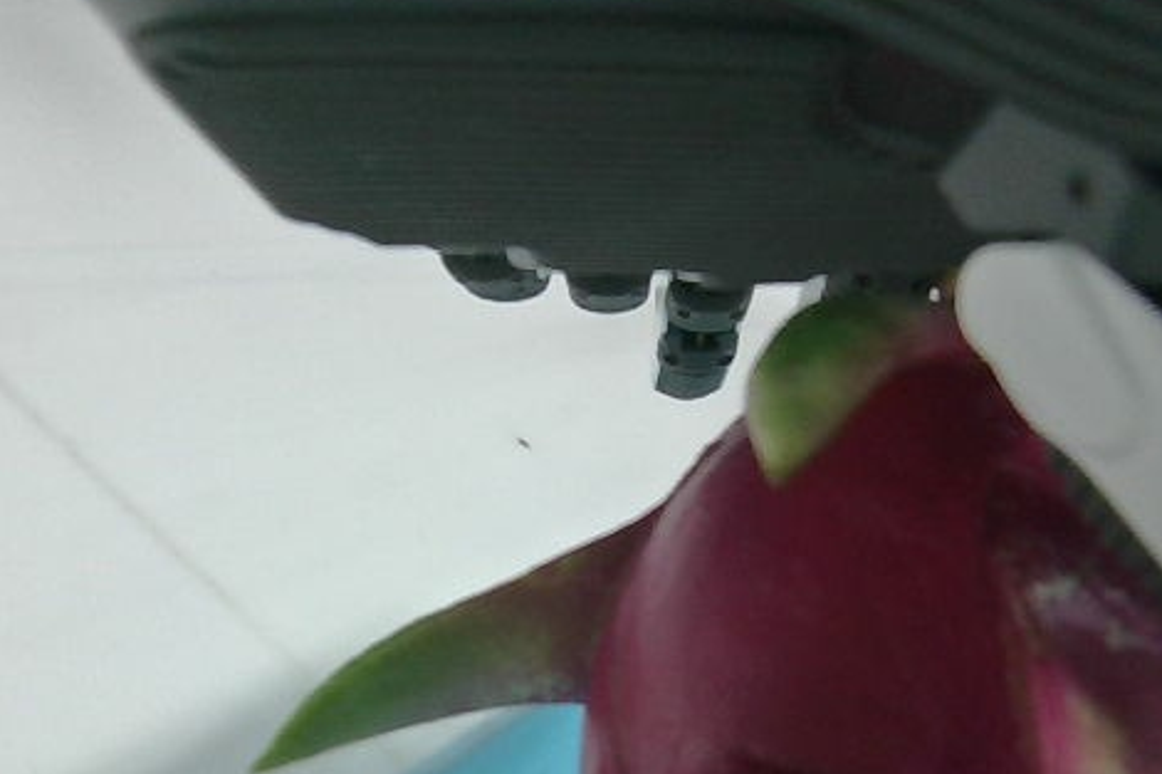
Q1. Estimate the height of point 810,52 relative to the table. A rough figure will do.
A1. ~23cm

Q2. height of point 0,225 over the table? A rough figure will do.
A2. ~0cm

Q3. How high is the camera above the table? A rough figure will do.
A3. ~24cm

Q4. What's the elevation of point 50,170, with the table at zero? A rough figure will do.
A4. ~0cm

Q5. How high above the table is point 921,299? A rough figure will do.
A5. ~22cm

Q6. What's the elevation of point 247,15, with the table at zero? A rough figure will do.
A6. ~22cm

